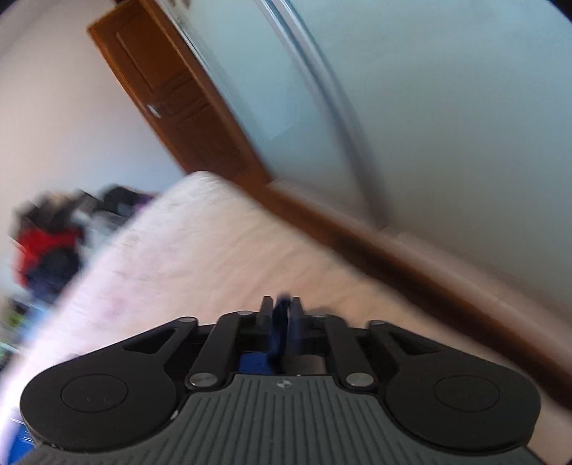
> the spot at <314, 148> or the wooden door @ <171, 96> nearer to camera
The spot at <314, 148>.
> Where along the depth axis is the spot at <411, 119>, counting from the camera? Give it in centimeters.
36.7 cm.
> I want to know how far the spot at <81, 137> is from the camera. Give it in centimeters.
163.7 cm.
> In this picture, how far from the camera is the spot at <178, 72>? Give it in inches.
71.7 in.
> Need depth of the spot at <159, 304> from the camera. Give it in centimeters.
21.8 cm.
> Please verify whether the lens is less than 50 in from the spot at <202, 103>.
No.
